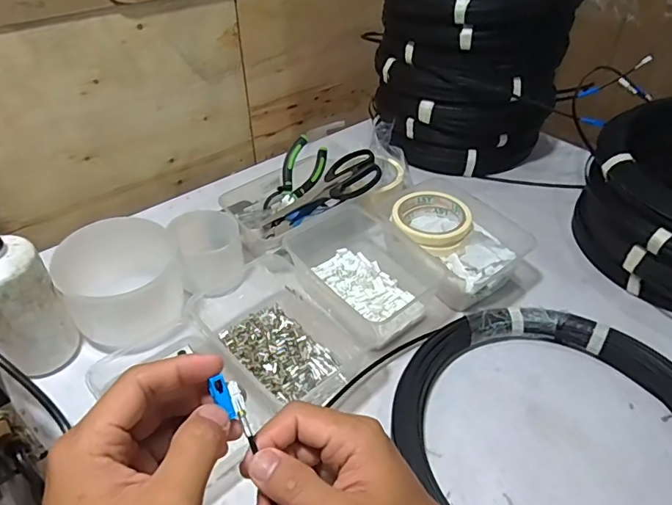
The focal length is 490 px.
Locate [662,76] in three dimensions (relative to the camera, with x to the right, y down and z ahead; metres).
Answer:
(0.810, -0.437, 1.218)

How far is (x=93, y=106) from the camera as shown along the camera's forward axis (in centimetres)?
72.5

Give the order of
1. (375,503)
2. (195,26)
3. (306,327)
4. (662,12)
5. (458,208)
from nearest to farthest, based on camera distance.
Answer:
(375,503) < (306,327) < (458,208) < (195,26) < (662,12)

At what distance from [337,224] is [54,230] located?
0.468 metres

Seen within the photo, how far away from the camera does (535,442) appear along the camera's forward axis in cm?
45.8

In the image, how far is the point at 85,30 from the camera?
0.664 meters

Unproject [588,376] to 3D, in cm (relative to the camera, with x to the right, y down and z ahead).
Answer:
(26.2, 12.9, 51.0)

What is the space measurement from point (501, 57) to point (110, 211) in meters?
0.654

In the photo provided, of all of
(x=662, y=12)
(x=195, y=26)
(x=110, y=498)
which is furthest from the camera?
(x=662, y=12)

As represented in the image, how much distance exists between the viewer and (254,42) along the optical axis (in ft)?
2.756

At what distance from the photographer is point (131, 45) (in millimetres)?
716

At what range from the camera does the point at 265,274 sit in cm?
62.6

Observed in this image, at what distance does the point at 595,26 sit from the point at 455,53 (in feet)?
2.399

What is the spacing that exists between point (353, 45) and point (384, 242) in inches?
20.42

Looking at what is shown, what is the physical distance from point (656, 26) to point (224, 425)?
1.379 metres

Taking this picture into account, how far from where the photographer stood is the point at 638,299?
0.584 m

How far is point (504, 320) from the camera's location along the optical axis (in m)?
0.536

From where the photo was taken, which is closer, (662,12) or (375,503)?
(375,503)

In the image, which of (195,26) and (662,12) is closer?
(195,26)

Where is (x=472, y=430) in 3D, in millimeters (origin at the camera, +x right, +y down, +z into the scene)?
(131, 170, 469)

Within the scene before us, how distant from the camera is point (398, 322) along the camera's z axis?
546 millimetres

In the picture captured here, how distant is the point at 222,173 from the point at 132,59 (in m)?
0.264
